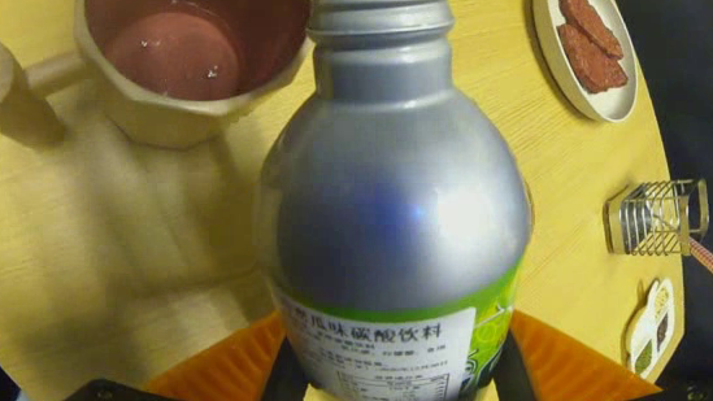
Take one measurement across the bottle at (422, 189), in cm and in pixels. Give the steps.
Real span ≈ 5.5 cm
Edges: (262, 242), (515, 159)
Apparent span = √((515 − 262)² + (242 − 159)²) = 266 px
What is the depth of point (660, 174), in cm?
50.9
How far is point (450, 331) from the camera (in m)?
0.081
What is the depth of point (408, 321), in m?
0.076
